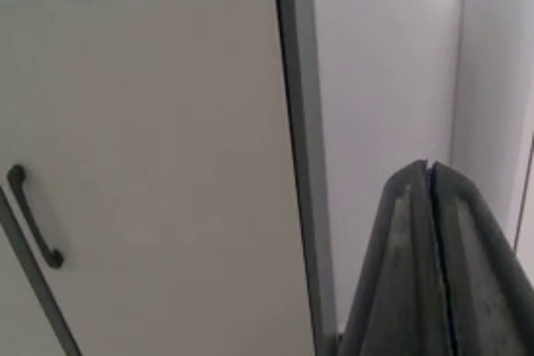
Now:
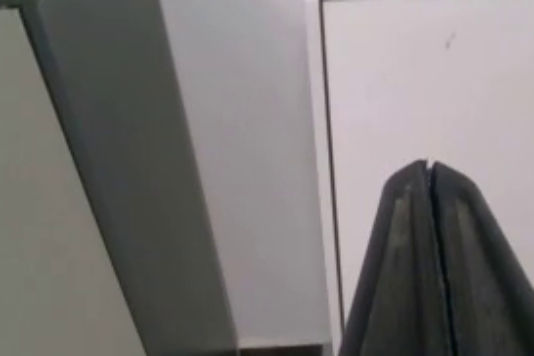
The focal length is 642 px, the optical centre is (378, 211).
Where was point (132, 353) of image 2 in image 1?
[300, 328]
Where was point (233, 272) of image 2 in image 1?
[344, 257]
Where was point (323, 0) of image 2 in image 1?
out of view
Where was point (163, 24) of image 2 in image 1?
[315, 11]
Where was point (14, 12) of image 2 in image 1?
out of view
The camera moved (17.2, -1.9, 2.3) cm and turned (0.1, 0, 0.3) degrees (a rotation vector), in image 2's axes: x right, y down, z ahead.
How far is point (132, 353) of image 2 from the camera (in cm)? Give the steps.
Same point in image 1: (300, 328)
Lens distortion: small
With the camera's turn undone = (300, 328) rotated by (-0.1, 0, -0.3) degrees = (301, 330)
Shift in x = 301 - 132 = 169 px
Pixels from centre = 301 - 378 = -77 px
Depth = (focal length * move right - pixels from centre * move ahead) / shift = (642 * 17.2 - (-77) * 2.3) / 169 = (11042.4 - (-177.1)) / 169 = 11219.5 / 169 = 66.4 cm
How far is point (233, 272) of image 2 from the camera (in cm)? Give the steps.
Same point in image 1: (344, 257)
Lens distortion: small
With the camera's turn undone = (344, 257) rotated by (-0.1, 0, -0.3) degrees = (344, 258)
Shift in x = 344 - 233 = 111 px
Pixels from centre = 344 - 378 = -34 px
Depth = (focal length * move right - pixels from centre * move ahead) / shift = (642 * 17.2 - (-34) * 2.3) / 111 = (11042.4 - (-78.2)) / 111 = 11120.6 / 111 = 100.2 cm
